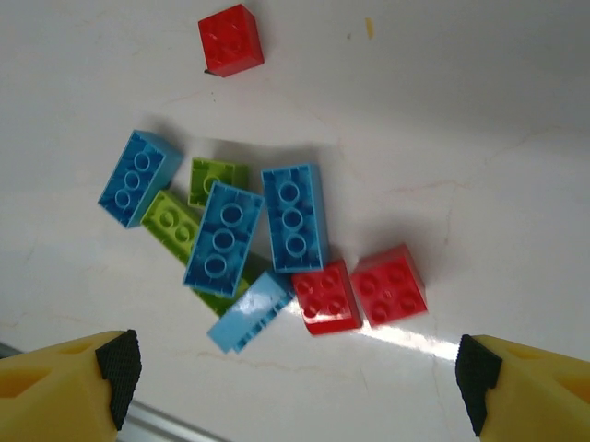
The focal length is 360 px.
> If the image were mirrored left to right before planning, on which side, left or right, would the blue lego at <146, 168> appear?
right
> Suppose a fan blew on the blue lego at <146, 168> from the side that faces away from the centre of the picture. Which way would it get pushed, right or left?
right
